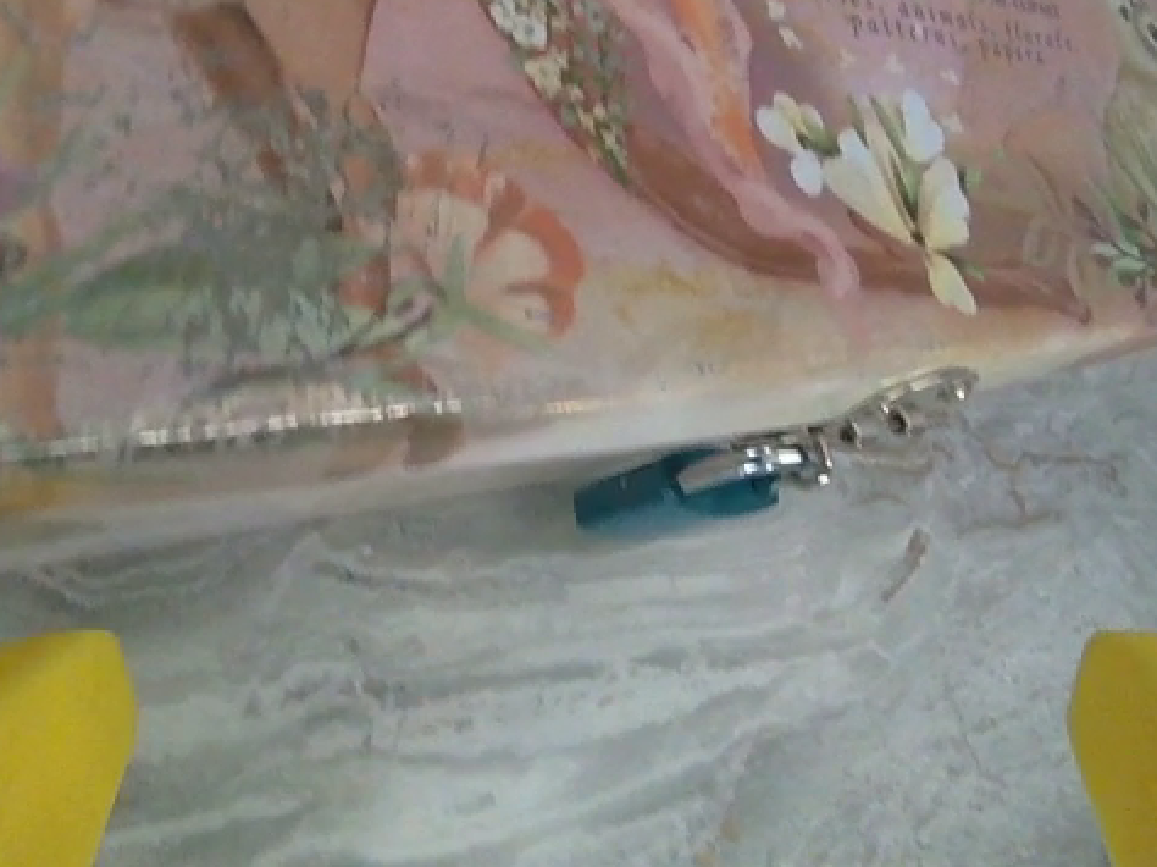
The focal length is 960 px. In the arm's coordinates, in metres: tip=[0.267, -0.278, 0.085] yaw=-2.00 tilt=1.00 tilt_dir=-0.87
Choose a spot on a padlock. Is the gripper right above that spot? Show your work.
Padlock: at (652, 499)
Going straight down, the gripper lands at: (347, 710)
Offset right in the picture: about 0.037 m
Offset up in the picture: about 0.031 m
Picture right, in the arm's axes = (cos(yaw), sin(yaw)) = (cos(-2.00), sin(-2.00)) = (-0.416, -0.909)
Picture up, in the arm's axes = (-sin(yaw), cos(yaw)) = (0.909, -0.416)
Move = offset right * picture right + offset up * picture up = 0.037 * (-0.416, -0.909) + 0.031 * (0.909, -0.416) = (0.013, -0.047) m
New position = tip + move = (0.267, -0.278) + (0.013, -0.047) = (0.280, -0.325) m
Distance to move = sqrt(0.013^2 + (-0.047)^2) = 0.049 m
Lined up (within 0.02 m)? 0.049 >= 0.02, so no
